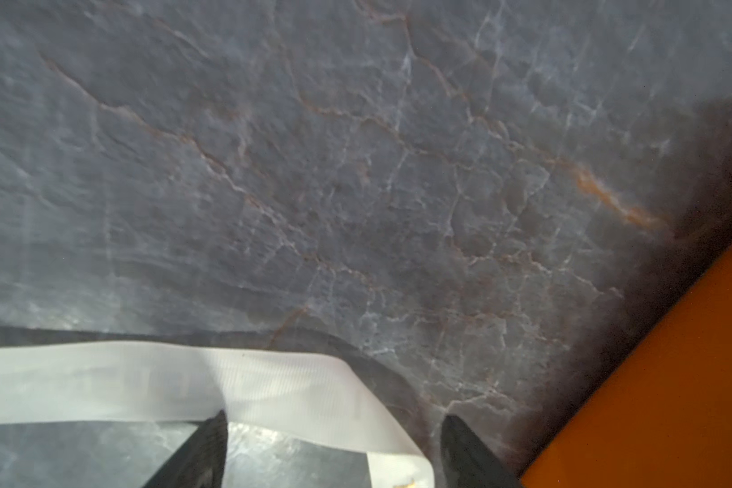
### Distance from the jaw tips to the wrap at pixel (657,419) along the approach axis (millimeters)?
12 mm.

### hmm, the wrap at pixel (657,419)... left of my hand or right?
Right.

